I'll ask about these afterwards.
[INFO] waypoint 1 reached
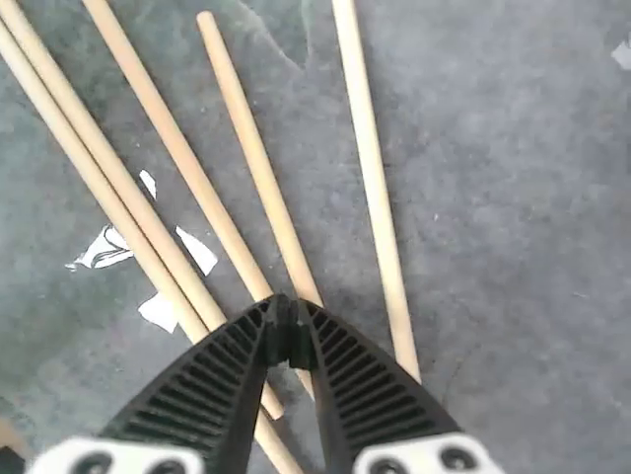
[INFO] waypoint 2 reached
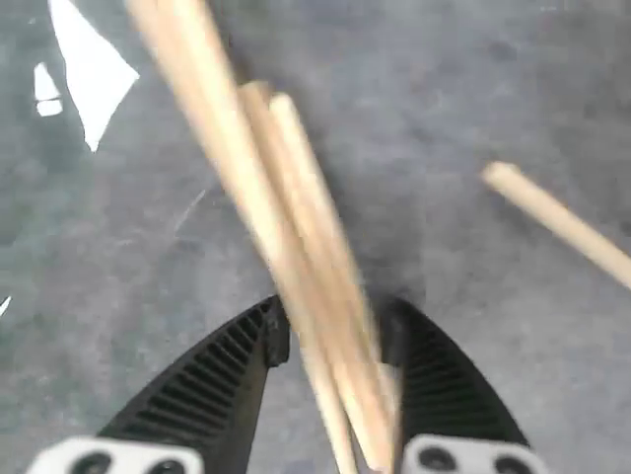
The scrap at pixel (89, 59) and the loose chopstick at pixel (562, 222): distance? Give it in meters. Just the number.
0.108
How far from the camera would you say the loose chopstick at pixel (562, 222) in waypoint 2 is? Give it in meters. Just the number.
0.104
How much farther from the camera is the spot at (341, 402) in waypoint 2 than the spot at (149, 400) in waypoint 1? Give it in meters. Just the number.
0.033
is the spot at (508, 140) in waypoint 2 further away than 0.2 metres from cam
no
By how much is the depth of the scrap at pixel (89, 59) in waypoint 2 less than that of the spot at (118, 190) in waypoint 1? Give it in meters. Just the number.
0.042
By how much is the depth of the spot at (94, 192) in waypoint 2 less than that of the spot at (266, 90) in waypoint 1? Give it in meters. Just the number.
0.024
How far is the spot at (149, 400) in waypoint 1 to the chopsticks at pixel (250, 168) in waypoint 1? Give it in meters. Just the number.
0.065
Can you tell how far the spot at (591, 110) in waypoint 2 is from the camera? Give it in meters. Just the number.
0.093
